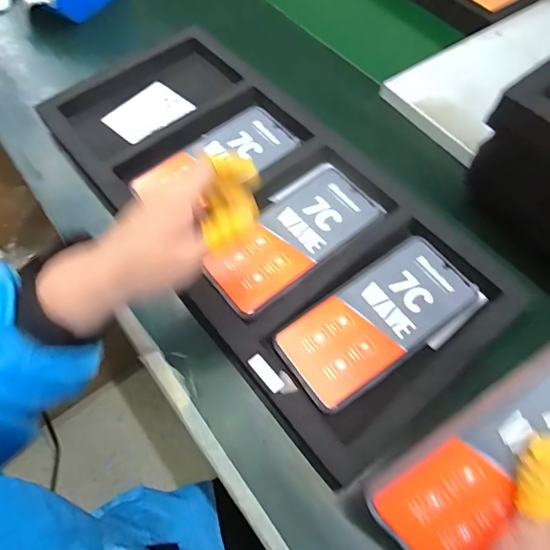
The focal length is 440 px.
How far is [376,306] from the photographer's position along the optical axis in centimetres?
36.8

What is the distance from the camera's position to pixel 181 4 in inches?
25.04

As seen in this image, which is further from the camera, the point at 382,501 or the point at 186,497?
the point at 186,497

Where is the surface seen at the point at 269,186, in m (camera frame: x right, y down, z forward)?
(-0.005, -0.087, 0.432)

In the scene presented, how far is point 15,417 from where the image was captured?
1.001 feet

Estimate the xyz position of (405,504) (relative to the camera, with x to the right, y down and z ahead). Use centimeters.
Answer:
(7.5, 13.3, 25.4)

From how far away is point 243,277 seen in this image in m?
0.384

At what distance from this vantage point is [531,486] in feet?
0.773

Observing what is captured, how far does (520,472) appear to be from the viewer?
0.241 meters

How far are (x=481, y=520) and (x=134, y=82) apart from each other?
528mm

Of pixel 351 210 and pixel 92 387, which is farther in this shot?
pixel 92 387

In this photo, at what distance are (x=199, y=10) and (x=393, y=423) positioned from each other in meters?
0.603

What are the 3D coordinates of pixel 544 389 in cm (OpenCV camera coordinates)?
(14.6, 6.2, 23.8)

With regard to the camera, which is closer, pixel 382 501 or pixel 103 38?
pixel 382 501

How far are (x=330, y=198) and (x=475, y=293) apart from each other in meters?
0.153

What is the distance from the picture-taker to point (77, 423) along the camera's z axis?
1046 millimetres

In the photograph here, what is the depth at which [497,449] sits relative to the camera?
0.803 ft

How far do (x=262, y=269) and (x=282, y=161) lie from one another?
0.124 m

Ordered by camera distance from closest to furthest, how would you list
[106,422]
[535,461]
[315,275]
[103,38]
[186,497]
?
[535,461] < [315,275] < [186,497] < [103,38] < [106,422]

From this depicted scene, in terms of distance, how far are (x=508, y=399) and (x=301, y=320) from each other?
16.4 cm

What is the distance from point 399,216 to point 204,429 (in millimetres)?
250

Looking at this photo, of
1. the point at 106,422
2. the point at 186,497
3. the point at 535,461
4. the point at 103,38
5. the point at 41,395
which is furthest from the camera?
the point at 106,422

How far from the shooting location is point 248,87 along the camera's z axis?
48.8cm
